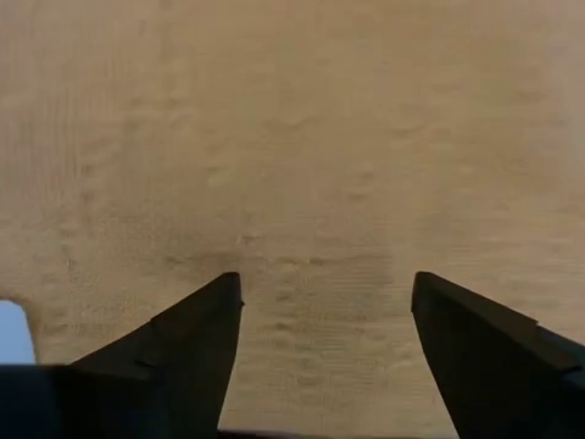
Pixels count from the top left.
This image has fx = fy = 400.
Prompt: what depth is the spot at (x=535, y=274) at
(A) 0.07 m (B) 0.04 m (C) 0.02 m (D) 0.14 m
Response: D

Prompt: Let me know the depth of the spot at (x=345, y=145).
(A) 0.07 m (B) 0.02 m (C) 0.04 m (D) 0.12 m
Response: D

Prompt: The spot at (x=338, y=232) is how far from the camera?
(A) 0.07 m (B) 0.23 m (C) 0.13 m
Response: C

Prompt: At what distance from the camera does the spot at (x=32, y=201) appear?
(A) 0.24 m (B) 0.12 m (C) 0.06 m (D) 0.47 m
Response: B

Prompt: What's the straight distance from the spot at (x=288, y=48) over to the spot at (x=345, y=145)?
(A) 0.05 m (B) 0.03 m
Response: B

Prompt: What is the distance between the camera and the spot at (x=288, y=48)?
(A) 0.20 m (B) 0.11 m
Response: B

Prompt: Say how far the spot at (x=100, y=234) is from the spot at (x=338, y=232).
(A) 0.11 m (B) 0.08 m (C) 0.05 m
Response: B

